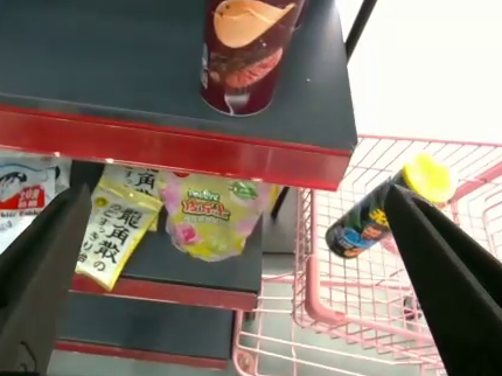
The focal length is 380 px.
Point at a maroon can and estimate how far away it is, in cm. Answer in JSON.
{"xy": [248, 23], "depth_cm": 24.7}
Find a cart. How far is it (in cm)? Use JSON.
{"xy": [351, 356], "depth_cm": 113.6}
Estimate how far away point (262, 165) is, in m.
0.33
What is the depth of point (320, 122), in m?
0.33
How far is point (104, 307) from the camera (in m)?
1.03
